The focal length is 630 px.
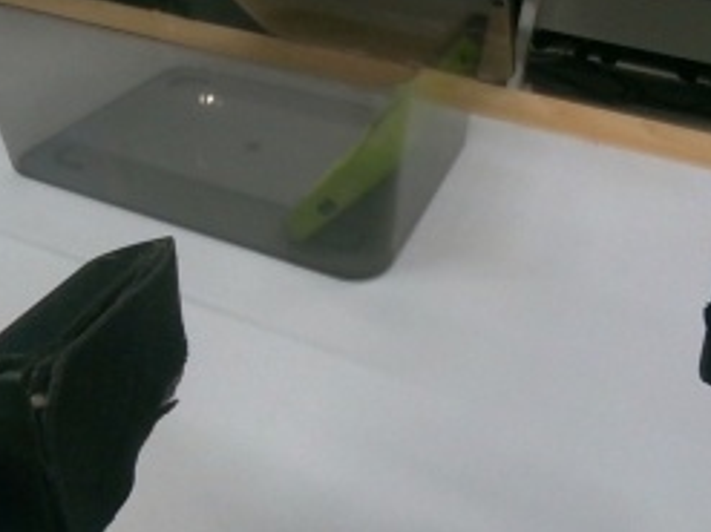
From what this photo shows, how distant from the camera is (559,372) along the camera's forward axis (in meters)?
0.251

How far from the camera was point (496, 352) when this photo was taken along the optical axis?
0.848 ft

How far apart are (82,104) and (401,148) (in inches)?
5.98

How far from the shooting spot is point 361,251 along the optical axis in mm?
278

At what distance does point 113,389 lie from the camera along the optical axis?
75 mm

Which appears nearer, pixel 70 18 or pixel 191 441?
pixel 191 441

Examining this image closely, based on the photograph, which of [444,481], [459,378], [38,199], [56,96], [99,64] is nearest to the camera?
[444,481]

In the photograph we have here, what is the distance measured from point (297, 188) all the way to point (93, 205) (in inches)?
4.92

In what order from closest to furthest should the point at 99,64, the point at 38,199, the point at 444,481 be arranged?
1. the point at 444,481
2. the point at 99,64
3. the point at 38,199

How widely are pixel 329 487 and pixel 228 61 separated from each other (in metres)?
0.160

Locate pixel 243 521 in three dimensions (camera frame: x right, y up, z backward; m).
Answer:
(-0.035, -0.081, -0.202)

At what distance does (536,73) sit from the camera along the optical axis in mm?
1971

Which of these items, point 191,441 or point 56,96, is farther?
point 56,96

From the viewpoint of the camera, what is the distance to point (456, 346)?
26.1 centimetres

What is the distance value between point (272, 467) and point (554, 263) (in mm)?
168

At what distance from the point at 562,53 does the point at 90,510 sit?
2.231 meters

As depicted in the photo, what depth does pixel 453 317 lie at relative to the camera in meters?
0.273

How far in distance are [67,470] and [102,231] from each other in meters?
0.262

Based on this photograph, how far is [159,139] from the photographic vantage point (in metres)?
0.282

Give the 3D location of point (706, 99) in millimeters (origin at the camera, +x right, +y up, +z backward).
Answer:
(1098, 522, -1885)

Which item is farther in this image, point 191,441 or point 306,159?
point 306,159

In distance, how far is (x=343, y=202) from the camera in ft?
0.857

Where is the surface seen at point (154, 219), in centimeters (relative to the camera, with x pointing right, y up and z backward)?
(-10.1, 2.3, -31.8)
